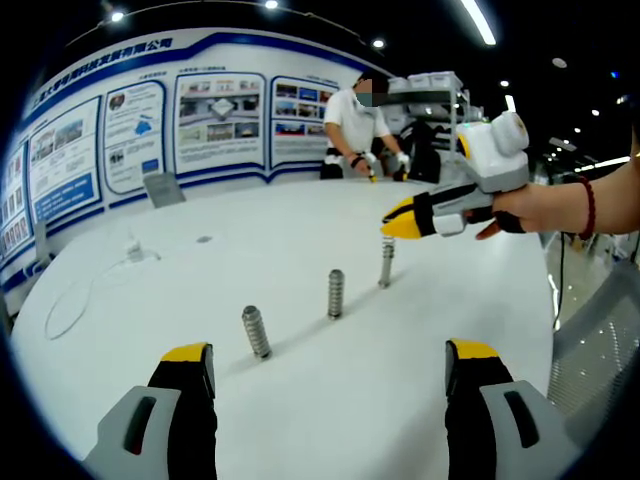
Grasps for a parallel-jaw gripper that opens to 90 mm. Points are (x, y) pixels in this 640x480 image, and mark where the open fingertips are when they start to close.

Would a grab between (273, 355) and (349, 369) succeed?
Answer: No

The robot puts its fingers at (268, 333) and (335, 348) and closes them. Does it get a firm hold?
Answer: No

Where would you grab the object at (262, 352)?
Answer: [[236, 340], [278, 330]]

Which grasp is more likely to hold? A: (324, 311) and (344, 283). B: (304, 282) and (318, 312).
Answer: A

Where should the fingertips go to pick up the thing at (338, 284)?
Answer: [[322, 288], [350, 305]]

